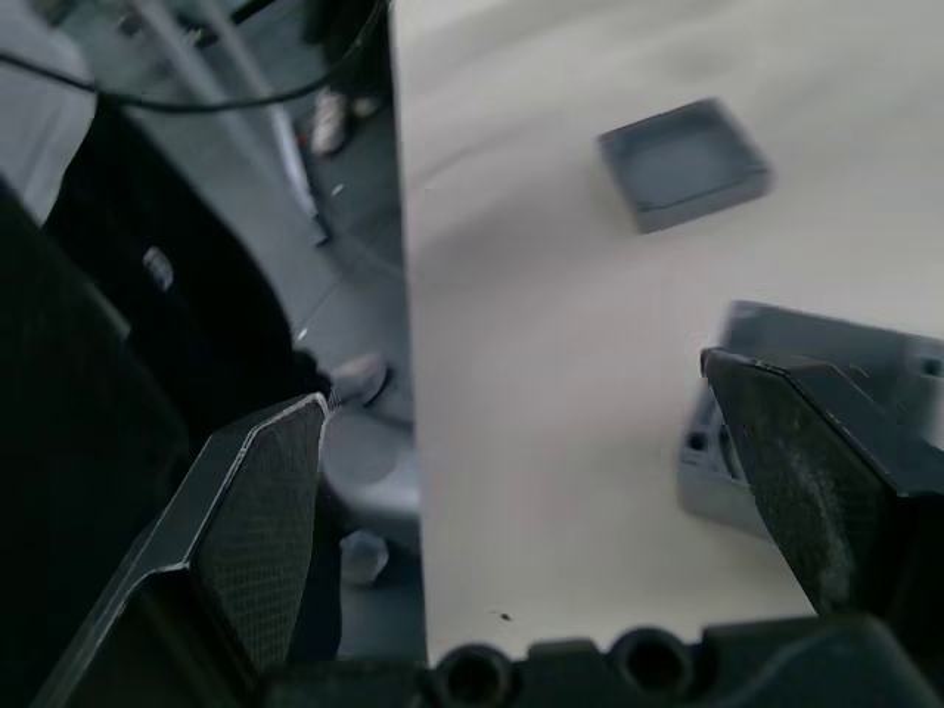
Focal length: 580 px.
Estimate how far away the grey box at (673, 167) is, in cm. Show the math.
True span ≈ 7.8 cm
Edge pixels: (620, 186), (748, 142)
Span in the image = √((748 − 620)² + (186 − 142)²) = 135 px
Depth = focal length × true span ÷ span in the image = 580 × 7.8 ÷ 135 = 33.5 cm
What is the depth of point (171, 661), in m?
0.060
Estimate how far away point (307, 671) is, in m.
0.052
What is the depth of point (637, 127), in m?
0.354
